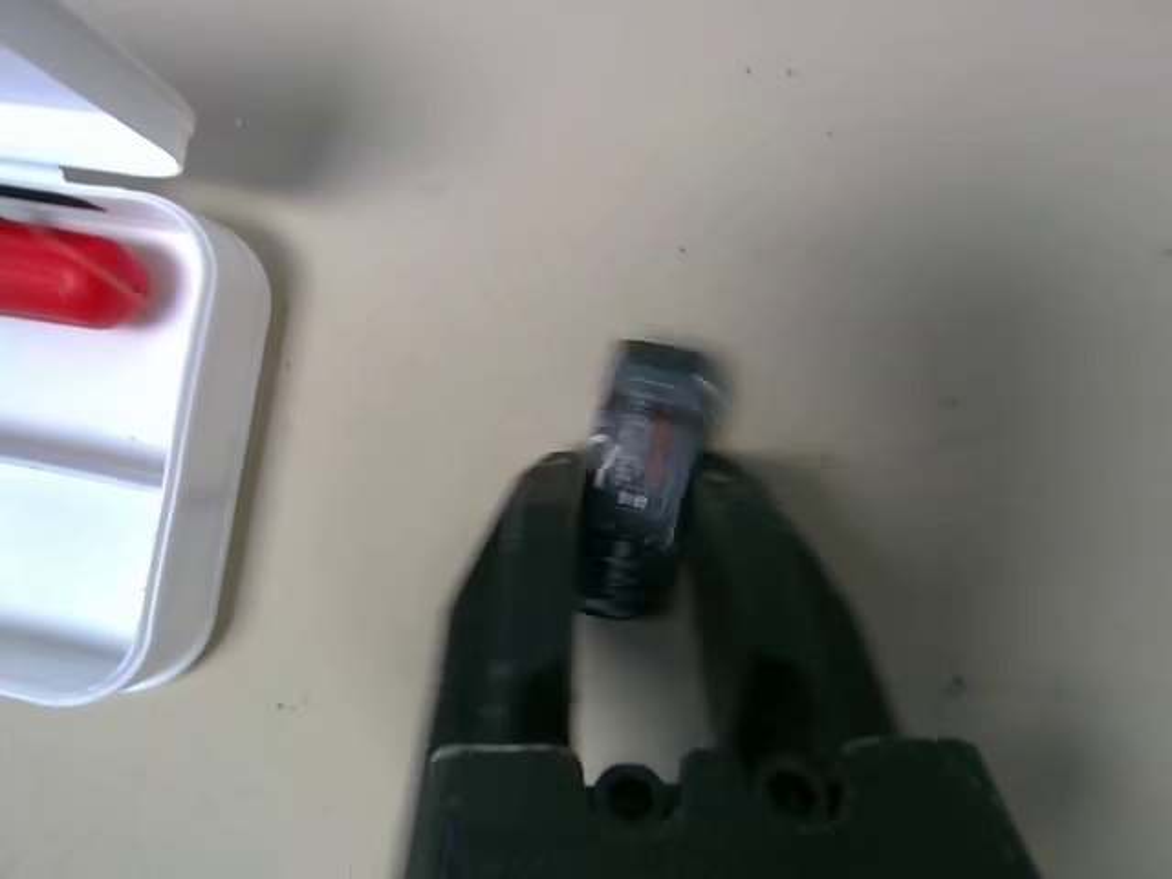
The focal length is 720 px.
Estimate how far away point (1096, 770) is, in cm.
11.2
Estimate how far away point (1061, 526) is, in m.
0.116
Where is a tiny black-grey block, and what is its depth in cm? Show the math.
Pixel: (645, 440)
Endpoints: (601, 617), (673, 346)
Span in the image = √((673 − 601)² + (617 − 346)²) = 280 px
Physical span ≈ 4.4 cm
Distance = focal length × physical span ÷ span in the image = 720 × 4.4 ÷ 280 = 11.3 cm
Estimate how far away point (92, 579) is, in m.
0.130
